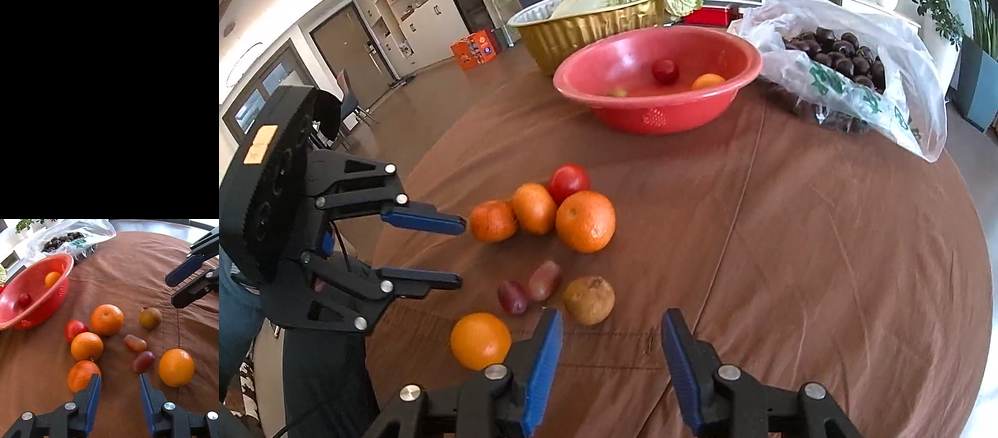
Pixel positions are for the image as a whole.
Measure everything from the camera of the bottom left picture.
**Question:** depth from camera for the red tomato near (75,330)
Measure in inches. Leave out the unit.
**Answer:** 6.7

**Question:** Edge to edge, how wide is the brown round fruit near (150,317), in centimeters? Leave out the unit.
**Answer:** 2.7

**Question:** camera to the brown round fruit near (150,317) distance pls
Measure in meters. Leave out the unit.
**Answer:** 0.161

